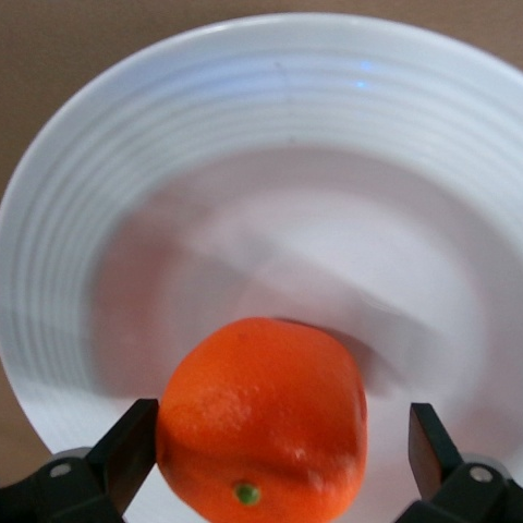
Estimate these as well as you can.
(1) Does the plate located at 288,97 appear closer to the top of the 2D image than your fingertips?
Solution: yes
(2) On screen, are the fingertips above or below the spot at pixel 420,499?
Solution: above
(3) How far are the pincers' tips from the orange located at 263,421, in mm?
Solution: 50
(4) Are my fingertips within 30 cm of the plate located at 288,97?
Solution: yes
